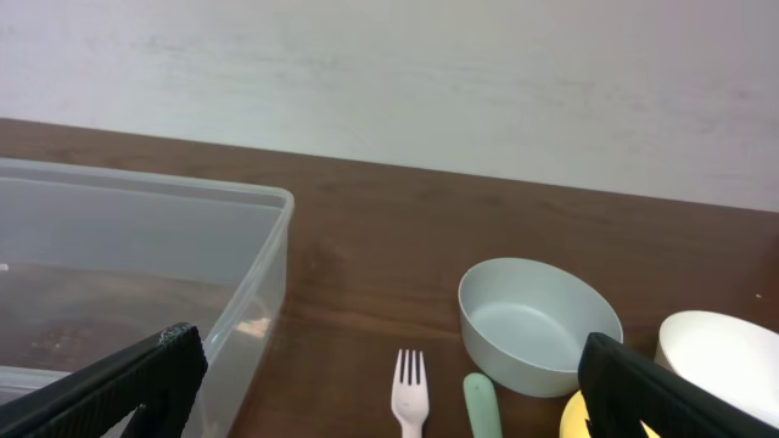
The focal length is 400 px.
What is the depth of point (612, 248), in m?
0.468
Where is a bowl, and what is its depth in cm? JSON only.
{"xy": [531, 309], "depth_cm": 35.8}
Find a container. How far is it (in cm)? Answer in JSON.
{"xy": [141, 251], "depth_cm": 35.3}
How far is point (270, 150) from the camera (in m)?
0.630
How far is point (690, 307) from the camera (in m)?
0.388
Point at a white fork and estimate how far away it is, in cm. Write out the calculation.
Position in the image: (409, 403)
Edges: (392, 393), (427, 393)
Size in pixels = 427 - 392 = 35 px
Actual size ≈ 2.5 cm
Distance from the camera = focal length * actual size / size in pixels = 400 * 2.5 / 35 = 28.6 cm
